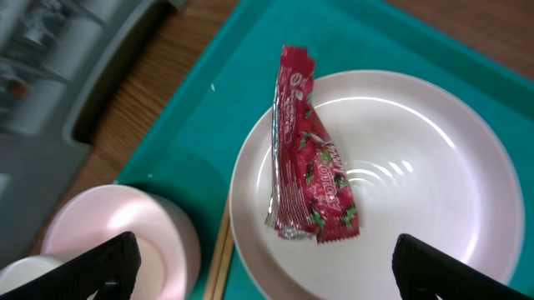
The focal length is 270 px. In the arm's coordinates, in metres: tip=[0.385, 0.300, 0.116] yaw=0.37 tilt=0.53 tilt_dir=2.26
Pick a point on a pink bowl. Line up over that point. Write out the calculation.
Pink bowl: pixel (112, 209)
Where the gripper would land: (290, 208)
Error right in the picture ≈ -0.149 m
Error up in the picture ≈ -0.006 m
Picture right, in the arm's axes = (cos(yaw), sin(yaw)) = (cos(0.37), sin(0.37)) = (0.932, 0.362)
Picture up, in the arm's axes = (-sin(yaw), cos(yaw)) = (-0.362, 0.932)
Move = error right × picture right + error up × picture up = -0.149 × (0.932, 0.362) + (-0.006) × (-0.362, 0.932) = (-0.137, -0.060) m
Goal = tip + move = (0.385, 0.300) + (-0.137, -0.060) = (0.248, 0.240) m
Distance to move = √((-0.137)² + (-0.060)²) = 0.150 m
Lined up already (within 0.02 m)? 0.150 ≥ 0.02, so no
